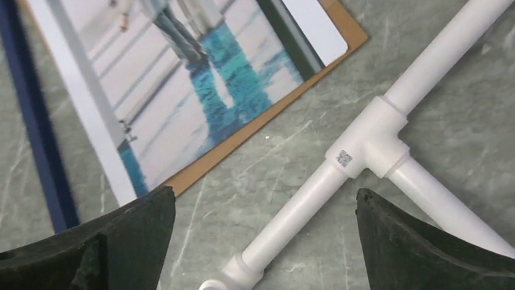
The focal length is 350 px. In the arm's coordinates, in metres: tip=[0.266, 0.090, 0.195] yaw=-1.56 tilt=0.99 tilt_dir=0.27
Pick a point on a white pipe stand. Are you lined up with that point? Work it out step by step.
White pipe stand: pixel (369, 147)
Going straight down, the gripper lands at: (337, 184)
Error right in the image ≈ 0.027 m
Error up in the image ≈ 0.030 m
Image right, in the arm's axes = (cos(yaw), sin(yaw)) = (cos(-1.56), sin(-1.56)) = (0.011, -1.000)
Image up, in the arm's axes = (-sin(yaw), cos(yaw)) = (1.000, 0.011)
Move = error right × image right + error up × image up = 0.027 × (0.011, -1.000) + 0.030 × (1.000, 0.011) = (0.030, -0.027) m
Target = tip + move = (0.266, 0.090) + (0.030, -0.027) = (0.296, 0.063) m
Length of the move = √(0.030² + (-0.027)²) = 0.040 m
Lined up (within 0.02 m)? 0.040 ≥ 0.02, so no
